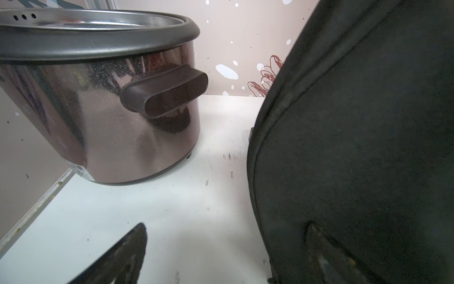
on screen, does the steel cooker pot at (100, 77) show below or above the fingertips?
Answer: above
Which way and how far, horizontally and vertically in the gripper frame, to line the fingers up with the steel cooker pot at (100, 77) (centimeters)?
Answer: left by 9.6, up by 7.2
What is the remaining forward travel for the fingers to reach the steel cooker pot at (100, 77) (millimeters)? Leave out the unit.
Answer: 66
